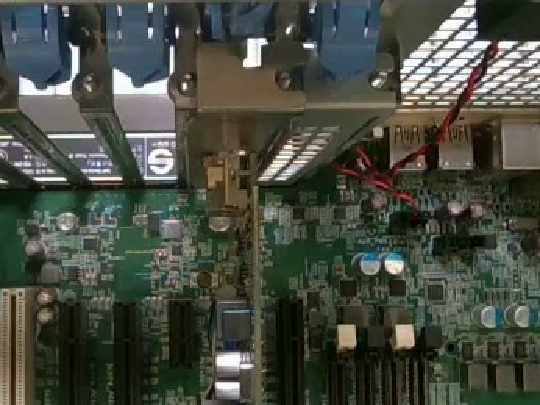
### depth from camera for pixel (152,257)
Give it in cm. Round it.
That's 23 cm.

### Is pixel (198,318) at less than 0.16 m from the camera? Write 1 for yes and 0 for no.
0

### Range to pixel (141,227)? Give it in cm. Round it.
It's 23 cm away.

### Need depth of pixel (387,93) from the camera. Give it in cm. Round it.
14 cm from the camera.

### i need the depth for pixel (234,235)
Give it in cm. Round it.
24 cm or so.

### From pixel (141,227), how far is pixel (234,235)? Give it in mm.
About 36 mm.

